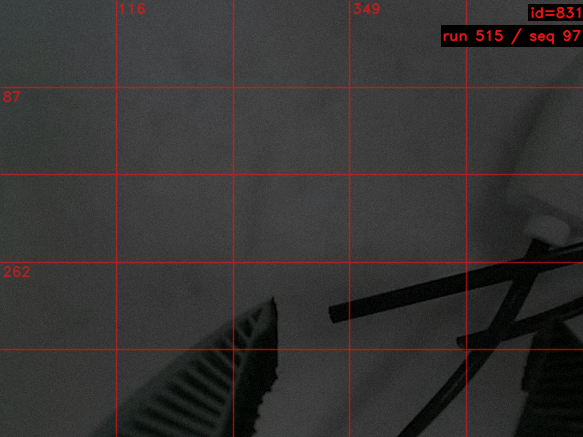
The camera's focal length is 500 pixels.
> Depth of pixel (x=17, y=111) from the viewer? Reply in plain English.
16.3 cm, roughly.
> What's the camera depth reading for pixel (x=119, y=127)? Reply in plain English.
Looks like 15.9 cm.
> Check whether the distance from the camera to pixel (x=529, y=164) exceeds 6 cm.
Yes.
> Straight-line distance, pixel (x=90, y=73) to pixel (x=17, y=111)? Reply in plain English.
Approximately 2.7 cm.
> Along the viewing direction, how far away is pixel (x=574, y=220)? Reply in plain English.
The depth is 12.8 cm.
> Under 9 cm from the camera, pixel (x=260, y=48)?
No.
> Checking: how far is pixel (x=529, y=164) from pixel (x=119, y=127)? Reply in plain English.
It comes to 11.9 cm.
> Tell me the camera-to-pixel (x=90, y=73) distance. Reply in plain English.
The depth is 16.0 cm.
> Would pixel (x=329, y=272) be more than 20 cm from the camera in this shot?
No.
